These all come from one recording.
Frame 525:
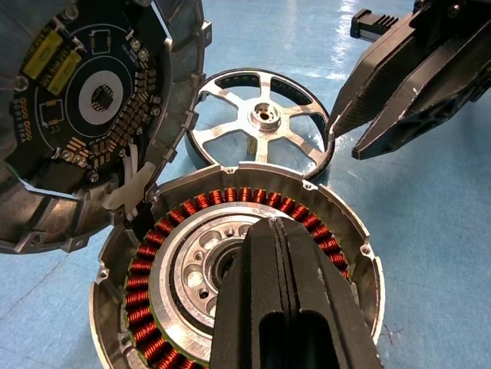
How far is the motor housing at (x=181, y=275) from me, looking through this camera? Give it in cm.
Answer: 10.4 centimetres
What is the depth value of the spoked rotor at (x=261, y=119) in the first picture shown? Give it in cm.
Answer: 15.7 centimetres
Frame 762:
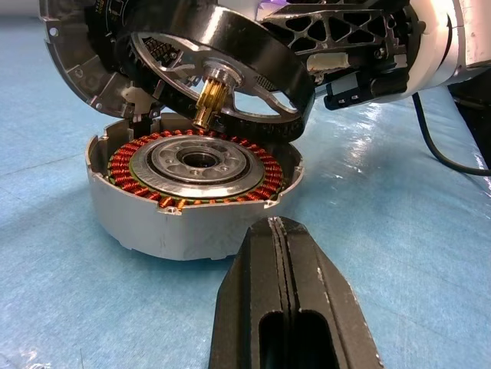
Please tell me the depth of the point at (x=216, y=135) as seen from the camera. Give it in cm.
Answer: 16.8 centimetres
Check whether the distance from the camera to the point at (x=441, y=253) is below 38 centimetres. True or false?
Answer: True
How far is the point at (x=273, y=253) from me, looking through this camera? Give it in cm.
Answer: 7.6 centimetres
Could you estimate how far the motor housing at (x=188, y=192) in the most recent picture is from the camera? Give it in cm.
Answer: 11.7 centimetres
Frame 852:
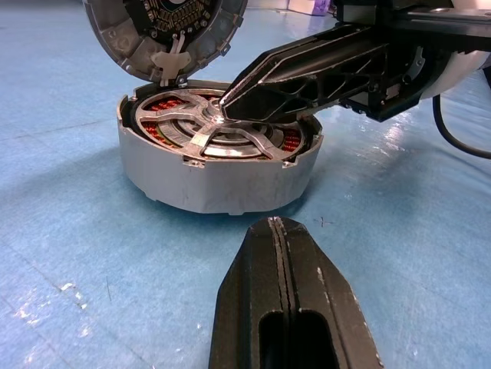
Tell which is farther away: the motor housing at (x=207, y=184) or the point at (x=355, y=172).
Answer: The point at (x=355, y=172)
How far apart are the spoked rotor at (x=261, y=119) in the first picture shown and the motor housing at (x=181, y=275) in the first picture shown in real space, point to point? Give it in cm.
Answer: 9.0 centimetres
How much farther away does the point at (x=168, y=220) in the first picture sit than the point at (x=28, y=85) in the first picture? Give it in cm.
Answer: 6.0 centimetres
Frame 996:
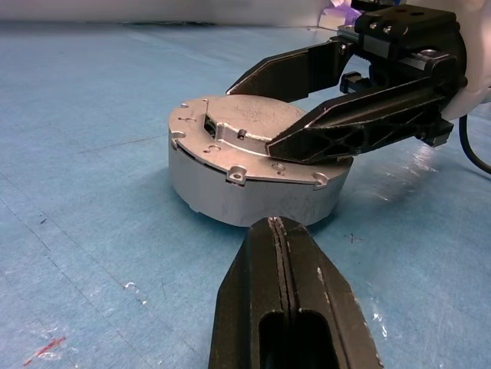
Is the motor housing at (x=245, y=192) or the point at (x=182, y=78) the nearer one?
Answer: The motor housing at (x=245, y=192)
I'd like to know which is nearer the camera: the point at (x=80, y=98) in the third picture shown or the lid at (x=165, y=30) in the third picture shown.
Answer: The lid at (x=165, y=30) in the third picture shown
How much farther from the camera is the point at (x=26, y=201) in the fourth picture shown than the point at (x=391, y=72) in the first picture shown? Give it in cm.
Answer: 2.5 centimetres
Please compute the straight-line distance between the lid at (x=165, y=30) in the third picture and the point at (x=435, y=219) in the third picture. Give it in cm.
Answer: 17.3 centimetres
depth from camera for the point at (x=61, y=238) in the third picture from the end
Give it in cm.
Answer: 12.6 centimetres
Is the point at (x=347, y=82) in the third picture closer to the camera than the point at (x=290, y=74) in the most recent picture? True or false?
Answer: True
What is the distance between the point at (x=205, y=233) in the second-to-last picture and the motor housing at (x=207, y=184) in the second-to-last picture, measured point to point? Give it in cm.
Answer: 2.5 centimetres
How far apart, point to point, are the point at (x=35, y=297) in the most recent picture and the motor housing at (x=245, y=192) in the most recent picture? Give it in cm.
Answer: 8.2 centimetres
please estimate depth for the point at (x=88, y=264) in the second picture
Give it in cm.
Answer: 11.7 centimetres
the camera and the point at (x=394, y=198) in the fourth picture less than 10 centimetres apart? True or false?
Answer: False
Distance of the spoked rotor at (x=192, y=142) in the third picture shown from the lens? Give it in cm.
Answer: 12.2 centimetres
